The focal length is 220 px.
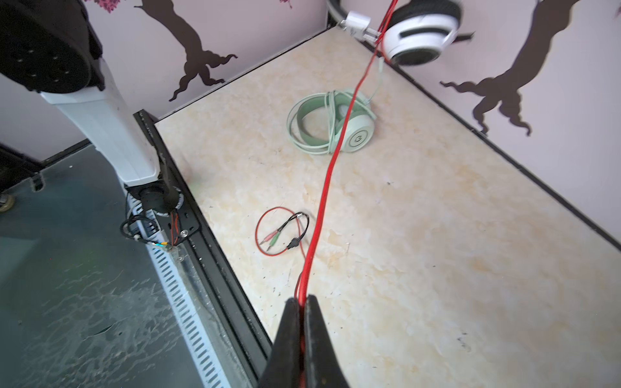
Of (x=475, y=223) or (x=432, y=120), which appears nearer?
(x=475, y=223)

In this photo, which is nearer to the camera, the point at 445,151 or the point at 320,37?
the point at 445,151

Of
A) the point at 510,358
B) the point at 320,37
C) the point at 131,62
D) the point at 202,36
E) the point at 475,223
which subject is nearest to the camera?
the point at 510,358

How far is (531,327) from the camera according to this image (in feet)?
1.394

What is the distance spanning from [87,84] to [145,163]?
14.3 cm

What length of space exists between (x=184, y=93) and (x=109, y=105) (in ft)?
1.584

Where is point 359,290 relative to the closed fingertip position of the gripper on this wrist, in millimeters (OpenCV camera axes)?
(122, 158, 360)

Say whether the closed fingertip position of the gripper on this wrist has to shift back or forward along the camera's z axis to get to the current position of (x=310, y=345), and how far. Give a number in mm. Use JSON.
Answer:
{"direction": "back", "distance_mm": 27}

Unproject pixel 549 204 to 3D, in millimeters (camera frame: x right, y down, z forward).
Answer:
(595, 47, 522)

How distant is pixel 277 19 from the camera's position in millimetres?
716

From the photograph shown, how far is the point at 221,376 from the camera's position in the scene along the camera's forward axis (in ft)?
1.312

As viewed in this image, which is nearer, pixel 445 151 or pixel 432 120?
pixel 445 151

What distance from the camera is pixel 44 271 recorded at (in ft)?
1.554

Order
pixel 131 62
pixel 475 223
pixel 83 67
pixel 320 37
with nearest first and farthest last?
pixel 83 67
pixel 475 223
pixel 131 62
pixel 320 37

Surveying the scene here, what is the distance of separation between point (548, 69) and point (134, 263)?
3.207 feet

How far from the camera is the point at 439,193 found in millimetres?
537

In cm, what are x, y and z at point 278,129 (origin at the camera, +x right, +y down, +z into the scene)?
(-6.4, -14.6, 61.9)

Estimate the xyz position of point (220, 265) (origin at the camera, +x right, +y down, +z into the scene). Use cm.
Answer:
(-18.0, 16.9, 48.3)

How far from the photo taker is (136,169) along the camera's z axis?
14.28 inches

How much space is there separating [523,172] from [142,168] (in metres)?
0.872

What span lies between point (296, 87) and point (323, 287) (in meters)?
0.538

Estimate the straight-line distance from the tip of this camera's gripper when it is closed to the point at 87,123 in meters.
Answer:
0.349

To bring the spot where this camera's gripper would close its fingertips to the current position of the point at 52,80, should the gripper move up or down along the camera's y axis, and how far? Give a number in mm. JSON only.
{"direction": "up", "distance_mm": 147}

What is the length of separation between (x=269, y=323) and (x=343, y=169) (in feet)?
1.206

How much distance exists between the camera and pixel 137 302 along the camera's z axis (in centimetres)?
44.7

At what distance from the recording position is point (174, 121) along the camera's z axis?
2.079 ft

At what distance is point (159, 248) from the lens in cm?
47.7
